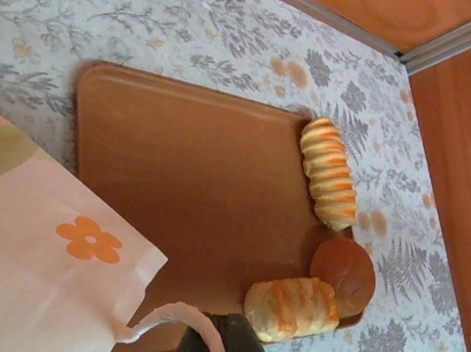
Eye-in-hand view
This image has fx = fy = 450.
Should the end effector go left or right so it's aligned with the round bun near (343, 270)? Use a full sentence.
In this image, the round bun near (343, 270) sits on the gripper's right.
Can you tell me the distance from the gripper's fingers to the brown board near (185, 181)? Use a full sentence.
The Euclidean distance from the gripper fingertips to the brown board near (185, 181) is 0.360 m.
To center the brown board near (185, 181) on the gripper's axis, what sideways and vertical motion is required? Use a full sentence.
In gripper coordinates, pointing the fingers straight at the brown board near (185, 181) calls for a shift of 0.028 m left and 0.131 m down.
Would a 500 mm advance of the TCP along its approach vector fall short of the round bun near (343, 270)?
no
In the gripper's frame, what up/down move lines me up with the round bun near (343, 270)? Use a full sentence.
The TCP, moving up or down in gripper coordinates to center on the round bun near (343, 270), needs to go 0.249 m down.
